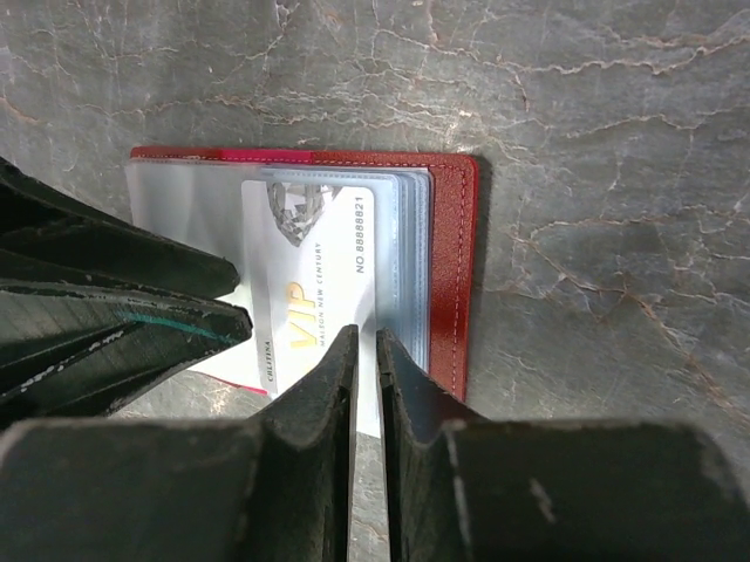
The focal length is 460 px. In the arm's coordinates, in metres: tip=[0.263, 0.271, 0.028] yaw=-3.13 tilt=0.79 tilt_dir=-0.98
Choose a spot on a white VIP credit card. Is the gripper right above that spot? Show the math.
White VIP credit card: at (311, 269)
Going straight down, the gripper lands at: (391, 320)
Gap right in the picture ≈ -0.024 m
Gap up in the picture ≈ 0.019 m
Picture right, in the arm's axes = (cos(yaw), sin(yaw)) = (cos(-3.13), sin(-3.13)) = (-1.000, -0.012)
Picture up, in the arm's axes = (-sin(yaw), cos(yaw)) = (0.012, -1.000)
Move = gap right × picture right + gap up × picture up = -0.024 × (-1.000, -0.012) + 0.019 × (0.012, -1.000) = (0.024, -0.019) m
New position = tip + move = (0.263, 0.271) + (0.024, -0.019) = (0.287, 0.252) m
Length of the move = √(0.024² + (-0.019)²) = 0.031 m
Lined up (within 0.02 m)? 0.031 ≥ 0.02, so no
